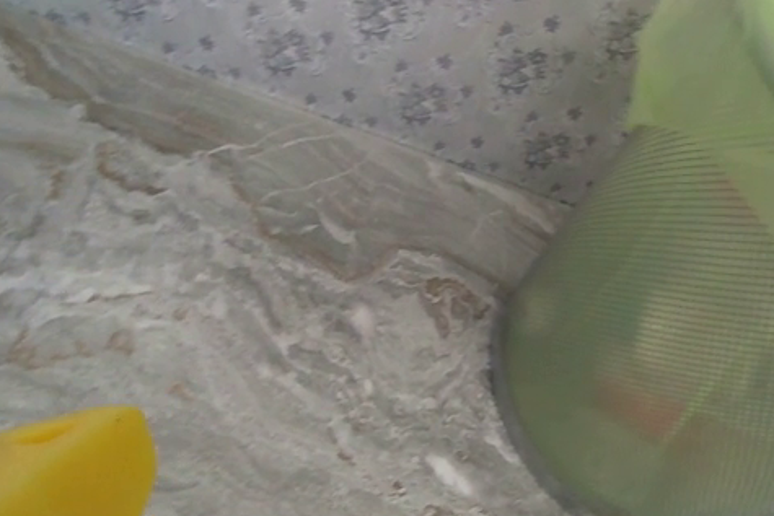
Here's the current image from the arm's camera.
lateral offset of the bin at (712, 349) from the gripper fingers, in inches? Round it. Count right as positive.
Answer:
+4
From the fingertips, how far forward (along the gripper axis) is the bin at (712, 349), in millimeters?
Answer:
151
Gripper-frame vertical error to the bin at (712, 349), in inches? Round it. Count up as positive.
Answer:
-4
